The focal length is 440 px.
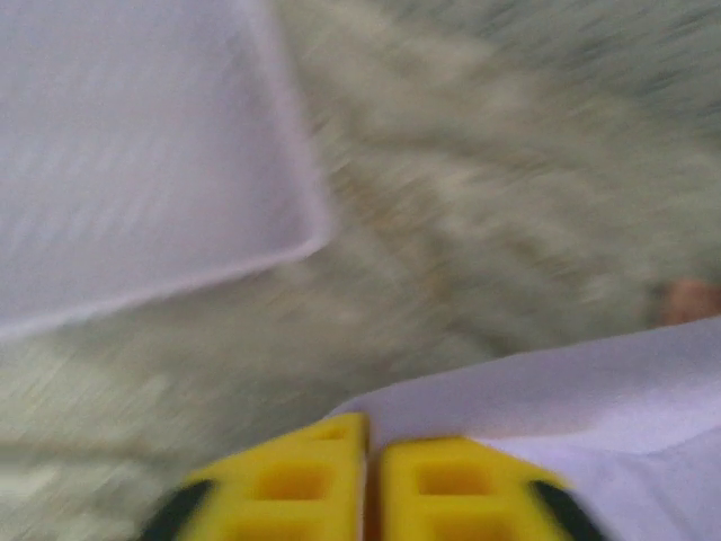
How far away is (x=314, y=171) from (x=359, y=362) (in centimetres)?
14.9

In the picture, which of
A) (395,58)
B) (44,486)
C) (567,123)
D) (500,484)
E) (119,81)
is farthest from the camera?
(567,123)

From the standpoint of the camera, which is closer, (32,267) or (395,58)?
(32,267)

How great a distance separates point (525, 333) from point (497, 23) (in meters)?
0.299

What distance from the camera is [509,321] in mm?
386

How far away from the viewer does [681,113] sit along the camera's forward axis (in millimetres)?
561

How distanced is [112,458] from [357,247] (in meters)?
0.210

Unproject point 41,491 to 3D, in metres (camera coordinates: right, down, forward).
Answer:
(-0.176, 0.120, 0.237)

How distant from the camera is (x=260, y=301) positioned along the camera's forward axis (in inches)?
12.03

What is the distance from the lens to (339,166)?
35.3cm

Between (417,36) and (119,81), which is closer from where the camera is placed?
(119,81)

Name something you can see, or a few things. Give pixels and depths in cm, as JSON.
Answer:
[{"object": "basket", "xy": [135, 147], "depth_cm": 28.0}]

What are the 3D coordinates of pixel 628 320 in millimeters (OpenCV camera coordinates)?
(267, 50, 447)

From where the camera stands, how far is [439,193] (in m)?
0.386

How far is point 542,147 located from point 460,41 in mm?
135

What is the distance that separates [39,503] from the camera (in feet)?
0.774

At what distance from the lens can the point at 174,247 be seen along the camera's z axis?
0.288 meters

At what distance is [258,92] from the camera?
1.014 ft
